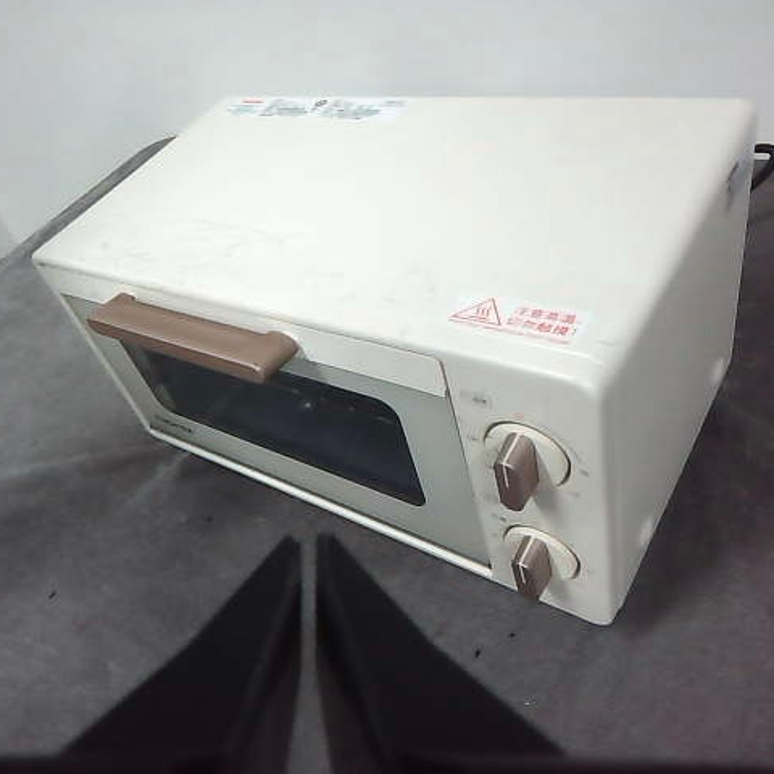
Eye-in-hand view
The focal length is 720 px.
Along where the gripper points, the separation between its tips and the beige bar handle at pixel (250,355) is 222mm.
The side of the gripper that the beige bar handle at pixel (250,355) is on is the left.
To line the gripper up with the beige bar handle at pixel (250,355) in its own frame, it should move 26mm to the left and 40mm down.
